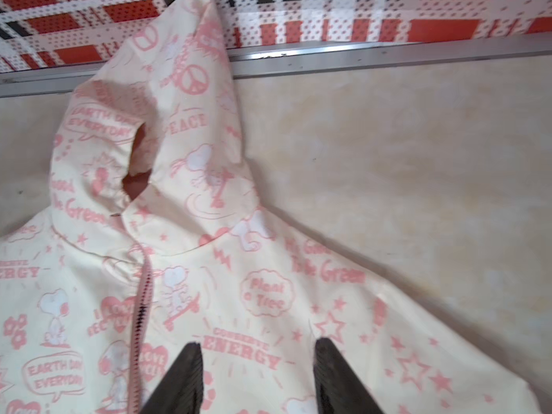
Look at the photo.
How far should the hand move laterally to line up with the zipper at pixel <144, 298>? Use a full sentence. The arm's lateral step to align the jaws with the zipper at pixel <144, 298> is 0.112 meters left.
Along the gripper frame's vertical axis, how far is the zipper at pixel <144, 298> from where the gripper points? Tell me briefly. Move the gripper 0.101 meters down.
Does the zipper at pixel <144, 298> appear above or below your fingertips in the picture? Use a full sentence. The zipper at pixel <144, 298> appears above the fingertips in the picture.
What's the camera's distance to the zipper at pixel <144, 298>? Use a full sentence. From the lens, the zipper at pixel <144, 298> is about 0.264 meters away.
